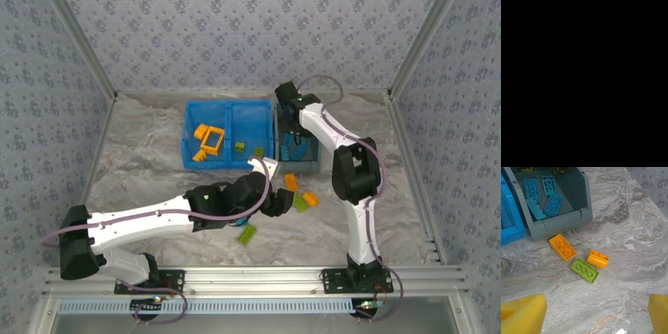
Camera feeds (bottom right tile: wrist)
how far forward along the gripper's axis is the lime green lego near 584,270 relative to the finger tips
A rough figure will do. Write numbers in words.
Twenty centimetres
Which direction and how far sideways to align the fingertips with the lime green lego near 584,270? A rough figure will do. Write numbers in words.
Three centimetres to the left
Estimate how far the grey container near 562,223 sits to the left or right of the gripper tips. A rough figure will do. Write numbers in words.
Eight centimetres to the left
Suppose you drive the end effector forward by 11 centimetres. Would you still come up short of the tipped orange lego near 597,259? Yes or no?
Yes
